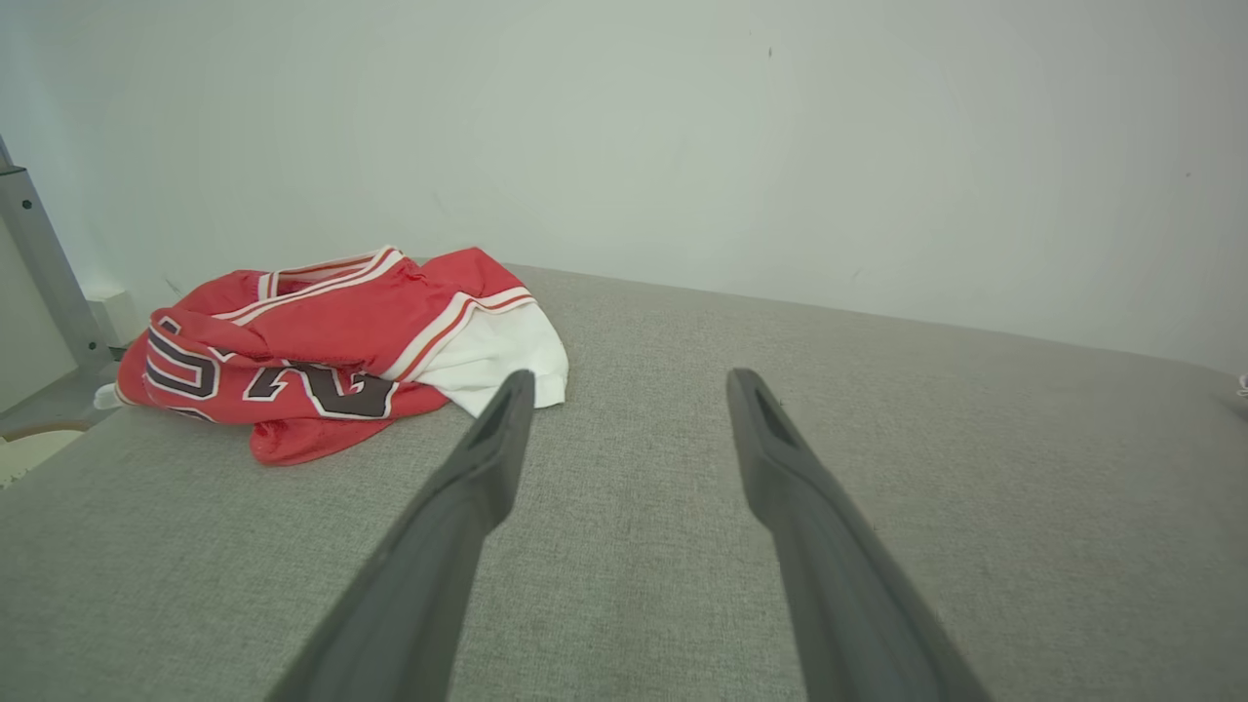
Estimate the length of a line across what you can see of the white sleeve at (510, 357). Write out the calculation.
Actual span ≈ 9.2 cm
Edge pixels: (424, 370), (565, 350)
Span in the image = √((565 − 424)² + (370 − 350)²) = 142 px
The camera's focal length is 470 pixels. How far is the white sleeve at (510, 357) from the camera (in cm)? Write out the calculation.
Depth = focal length × actual span / span in the image = 470 × 9.2 / 142 = 30.5 cm
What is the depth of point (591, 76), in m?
0.564
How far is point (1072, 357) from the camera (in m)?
0.452
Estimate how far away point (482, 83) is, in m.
0.575
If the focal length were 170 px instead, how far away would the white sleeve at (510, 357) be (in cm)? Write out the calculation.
Depth = focal length × actual span / span in the image = 170 × 9.2 / 142 = 11.0 cm
